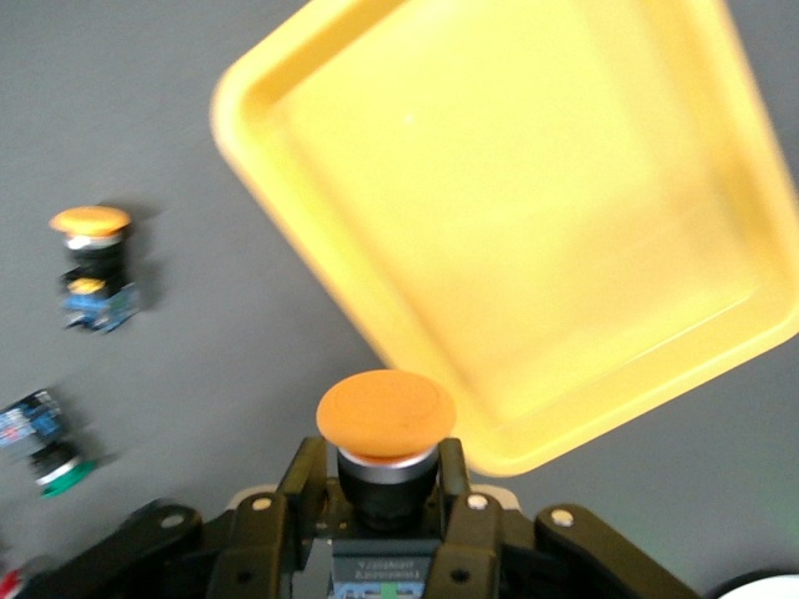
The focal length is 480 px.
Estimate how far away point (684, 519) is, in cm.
41.6
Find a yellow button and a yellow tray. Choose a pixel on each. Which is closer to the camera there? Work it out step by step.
Yellow button: pixel (383, 414), depth ~ 13.5 cm
Yellow tray: pixel (537, 194), depth ~ 31.3 cm
Depths: 13.5 < 31.3
Closer: yellow button
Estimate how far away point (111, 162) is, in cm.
31.4
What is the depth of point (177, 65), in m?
0.29
